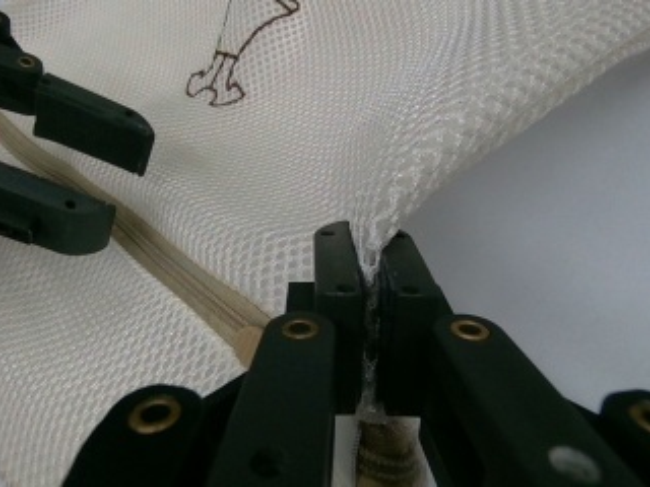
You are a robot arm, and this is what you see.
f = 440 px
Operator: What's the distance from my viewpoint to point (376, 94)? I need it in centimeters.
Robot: 19.7
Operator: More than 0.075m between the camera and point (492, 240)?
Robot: Yep
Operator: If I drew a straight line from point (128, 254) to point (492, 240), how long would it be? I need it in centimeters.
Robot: 14.6
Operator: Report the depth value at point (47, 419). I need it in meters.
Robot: 0.120
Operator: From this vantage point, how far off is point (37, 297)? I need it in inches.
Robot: 6.3
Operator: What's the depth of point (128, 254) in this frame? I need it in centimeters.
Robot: 17.6
